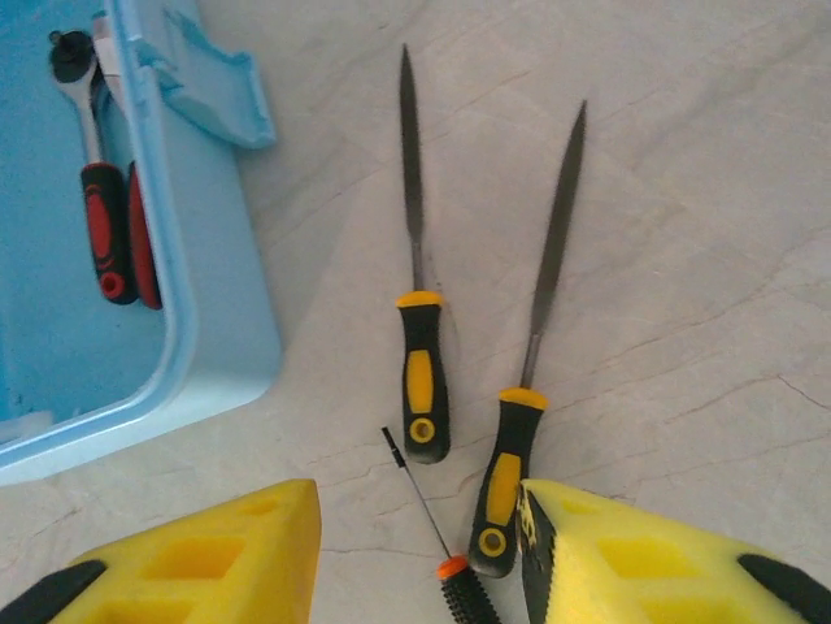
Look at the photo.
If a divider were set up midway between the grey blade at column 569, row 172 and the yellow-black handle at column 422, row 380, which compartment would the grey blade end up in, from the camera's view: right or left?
right
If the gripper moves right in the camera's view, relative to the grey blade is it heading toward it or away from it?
toward it
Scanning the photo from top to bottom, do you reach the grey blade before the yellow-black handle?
yes
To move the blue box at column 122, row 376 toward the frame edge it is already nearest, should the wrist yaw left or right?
right
